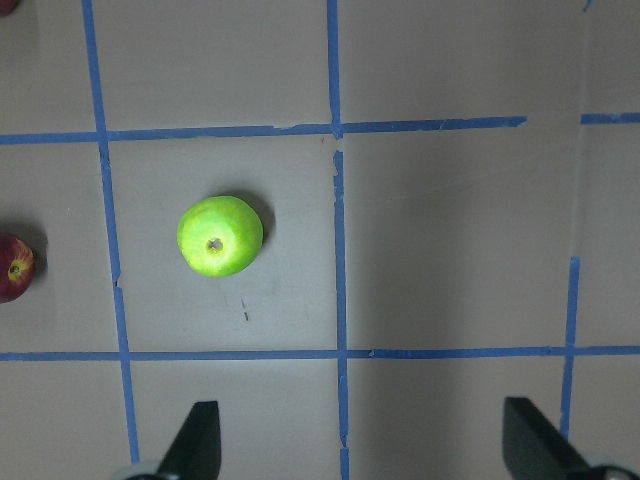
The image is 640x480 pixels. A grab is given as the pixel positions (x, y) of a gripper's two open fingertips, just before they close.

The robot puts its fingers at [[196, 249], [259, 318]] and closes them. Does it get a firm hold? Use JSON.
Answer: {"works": false, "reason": "finger_hits_object"}

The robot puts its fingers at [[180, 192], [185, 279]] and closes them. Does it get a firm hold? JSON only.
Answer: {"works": false, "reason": "slips"}

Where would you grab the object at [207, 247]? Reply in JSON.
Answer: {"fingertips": [[188, 199], [253, 270]]}

